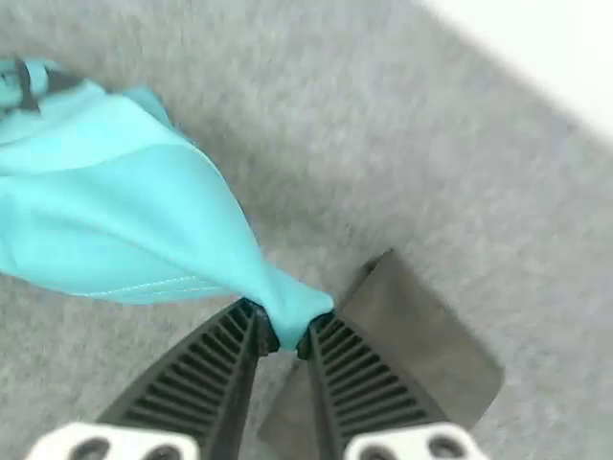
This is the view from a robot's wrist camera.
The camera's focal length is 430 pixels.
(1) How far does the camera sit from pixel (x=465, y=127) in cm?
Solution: 42.1 centimeters.
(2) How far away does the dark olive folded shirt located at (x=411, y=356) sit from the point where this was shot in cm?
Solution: 35.4 centimeters.
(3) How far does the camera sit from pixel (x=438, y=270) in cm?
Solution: 39.3 centimeters.
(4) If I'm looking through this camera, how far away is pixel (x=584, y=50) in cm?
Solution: 40.4 centimeters.
